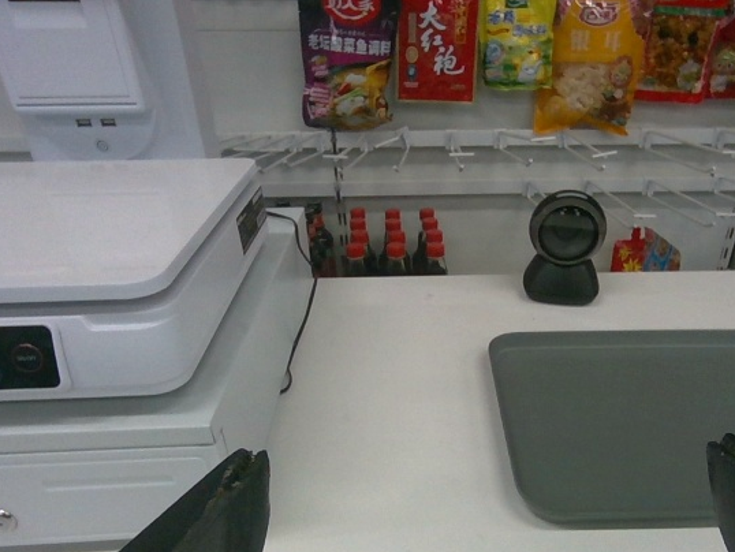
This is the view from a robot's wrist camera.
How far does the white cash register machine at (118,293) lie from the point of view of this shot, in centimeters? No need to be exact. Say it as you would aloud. twenty-nine centimetres
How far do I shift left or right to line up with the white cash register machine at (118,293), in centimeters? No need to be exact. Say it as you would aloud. eighteen centimetres left
